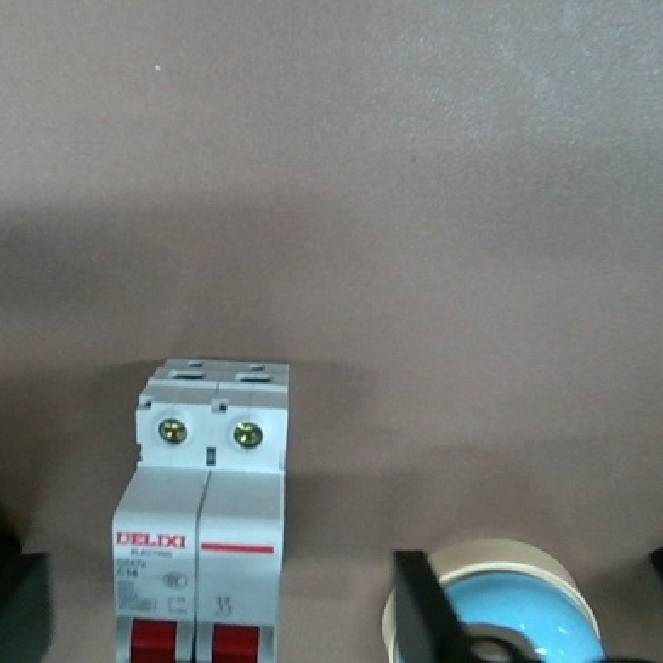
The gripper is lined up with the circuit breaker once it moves 0.0 inches left and 0.9 inches up.
